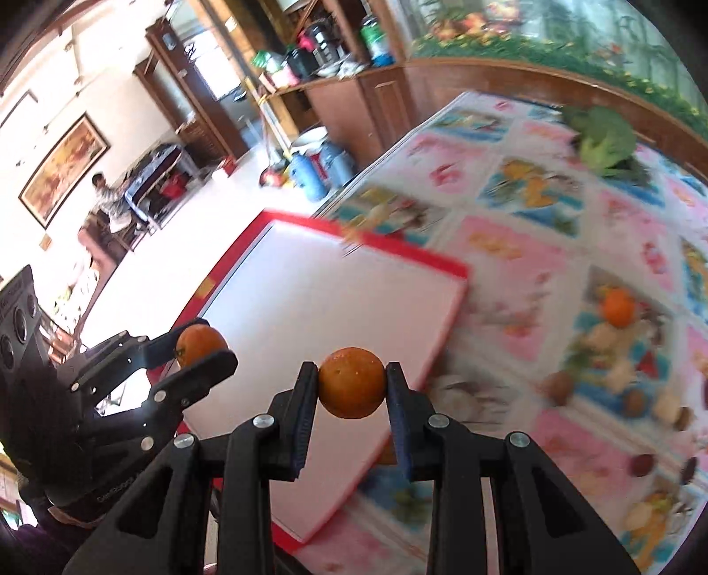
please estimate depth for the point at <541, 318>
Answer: 17.9 cm.
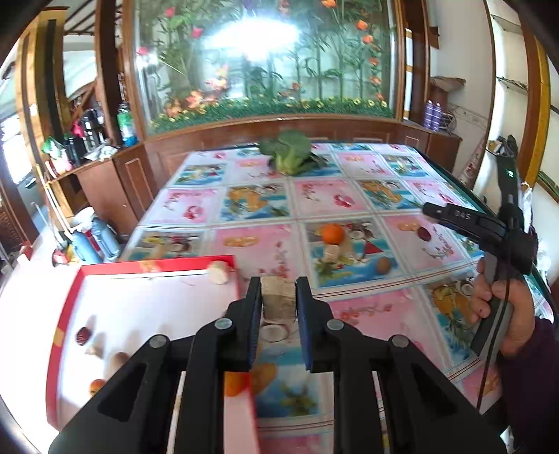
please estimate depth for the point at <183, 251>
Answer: 31.1 cm.
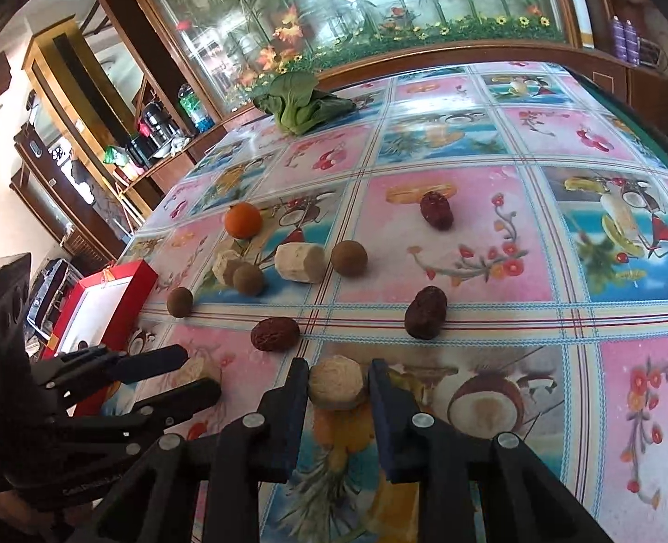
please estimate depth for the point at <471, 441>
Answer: 6.3 cm.
